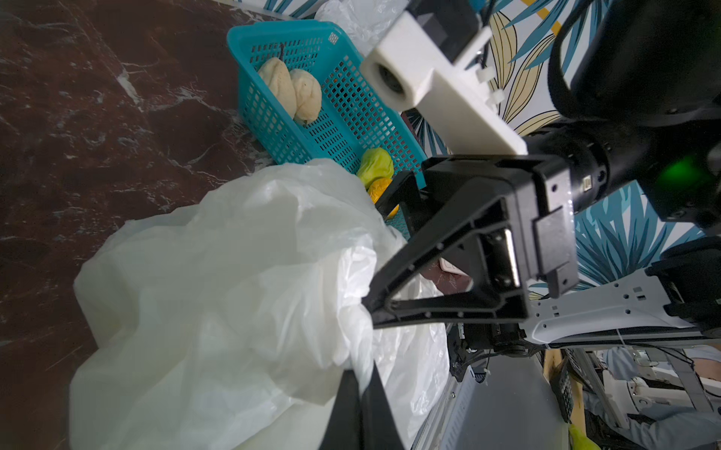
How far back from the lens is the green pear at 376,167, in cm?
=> 47.9 cm.
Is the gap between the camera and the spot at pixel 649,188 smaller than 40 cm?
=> Yes.
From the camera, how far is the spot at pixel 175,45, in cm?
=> 35.6 cm.
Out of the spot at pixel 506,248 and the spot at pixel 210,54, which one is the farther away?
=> The spot at pixel 210,54.
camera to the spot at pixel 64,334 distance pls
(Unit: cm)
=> 20.8 cm.
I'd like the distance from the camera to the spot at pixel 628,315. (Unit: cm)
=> 33.4 cm.
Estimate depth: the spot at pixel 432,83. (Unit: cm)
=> 11.9 cm.
